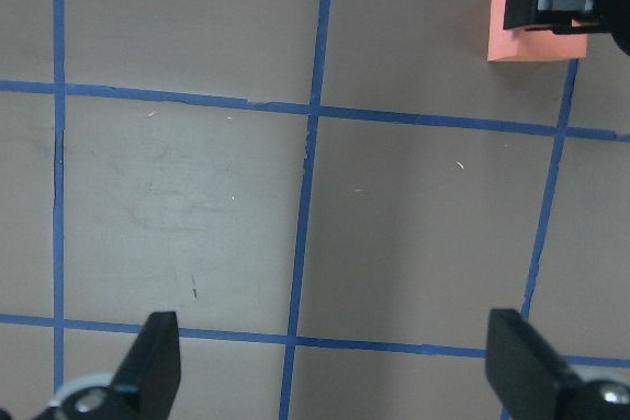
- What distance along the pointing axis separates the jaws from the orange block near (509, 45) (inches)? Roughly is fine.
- 12 in
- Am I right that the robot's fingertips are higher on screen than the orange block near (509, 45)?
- nope
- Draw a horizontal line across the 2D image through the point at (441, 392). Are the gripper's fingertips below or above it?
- above
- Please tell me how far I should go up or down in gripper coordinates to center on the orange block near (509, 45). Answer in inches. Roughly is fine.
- 4 in up
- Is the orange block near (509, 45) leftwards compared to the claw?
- nope
